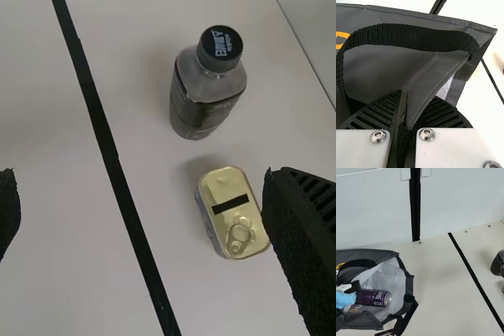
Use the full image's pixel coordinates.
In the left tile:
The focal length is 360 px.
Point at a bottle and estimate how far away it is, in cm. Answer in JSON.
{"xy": [203, 97], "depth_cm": 34.9}
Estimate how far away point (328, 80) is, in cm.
49.4
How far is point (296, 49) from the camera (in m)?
0.522
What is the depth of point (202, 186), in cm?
39.7
